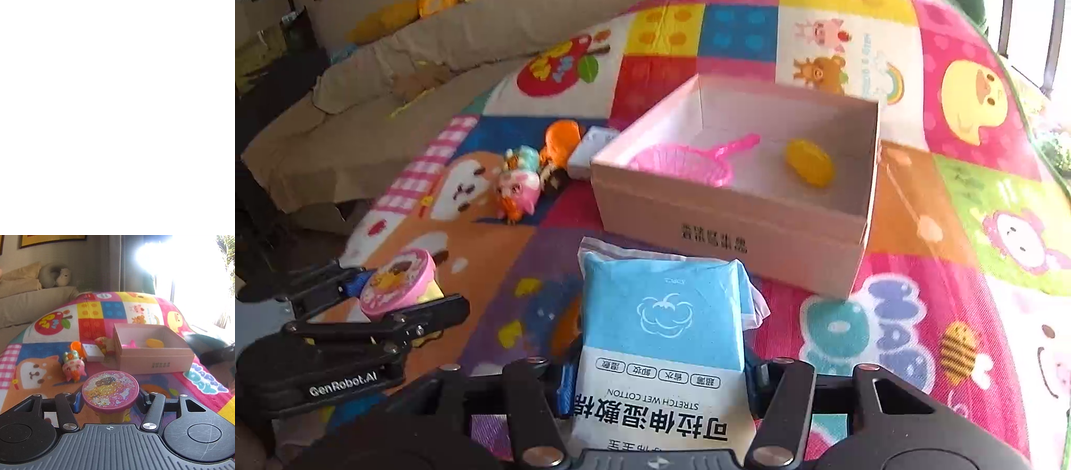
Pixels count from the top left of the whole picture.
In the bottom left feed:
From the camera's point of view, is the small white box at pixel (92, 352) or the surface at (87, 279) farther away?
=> surface at (87, 279)
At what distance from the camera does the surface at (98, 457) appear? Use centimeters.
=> 4.0
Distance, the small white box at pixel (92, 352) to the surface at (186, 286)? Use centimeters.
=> 255.5
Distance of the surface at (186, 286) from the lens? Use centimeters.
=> 209.9
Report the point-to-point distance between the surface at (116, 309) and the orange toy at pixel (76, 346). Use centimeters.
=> 27.3
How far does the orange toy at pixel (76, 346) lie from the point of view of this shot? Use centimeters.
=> 35.4
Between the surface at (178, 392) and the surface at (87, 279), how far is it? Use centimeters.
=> 130.1
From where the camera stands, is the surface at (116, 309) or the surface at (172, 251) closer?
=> surface at (116, 309)
